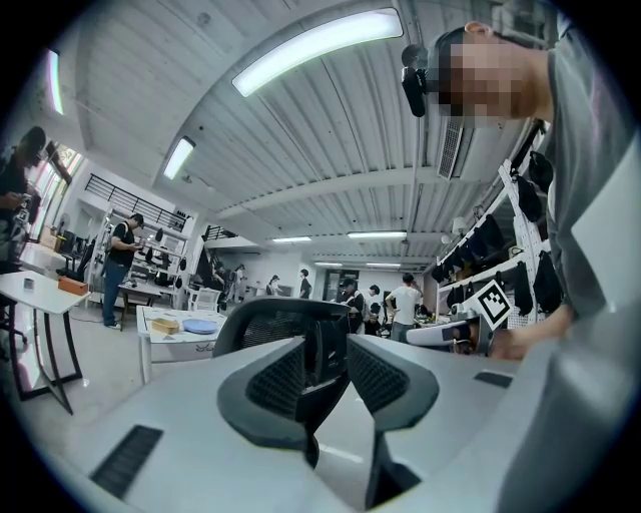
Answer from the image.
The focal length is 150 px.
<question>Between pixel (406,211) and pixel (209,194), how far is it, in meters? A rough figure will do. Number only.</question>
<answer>4.35</answer>
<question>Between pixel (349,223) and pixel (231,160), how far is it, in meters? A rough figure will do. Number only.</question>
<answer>2.73</answer>
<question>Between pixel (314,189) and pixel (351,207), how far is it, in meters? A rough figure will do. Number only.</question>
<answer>0.94</answer>
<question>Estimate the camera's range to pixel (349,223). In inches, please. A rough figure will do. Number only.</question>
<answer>140</answer>
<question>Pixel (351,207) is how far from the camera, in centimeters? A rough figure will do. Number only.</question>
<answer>292</answer>
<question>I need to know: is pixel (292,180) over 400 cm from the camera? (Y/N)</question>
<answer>N</answer>
